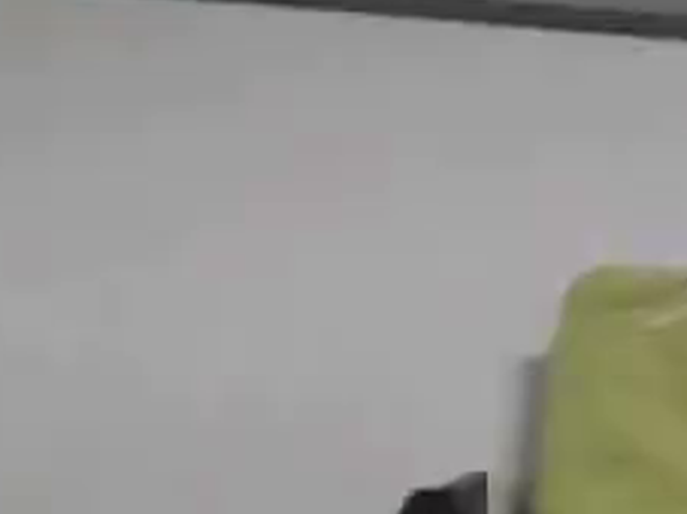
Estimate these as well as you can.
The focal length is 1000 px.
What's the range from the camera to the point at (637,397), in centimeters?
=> 25.6 cm
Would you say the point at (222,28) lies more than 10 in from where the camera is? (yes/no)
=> yes
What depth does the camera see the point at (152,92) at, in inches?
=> 18.8 in
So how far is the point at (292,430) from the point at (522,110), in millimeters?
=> 248 mm
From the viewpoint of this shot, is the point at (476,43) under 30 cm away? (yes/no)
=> no
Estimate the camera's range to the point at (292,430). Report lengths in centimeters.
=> 26.1 cm
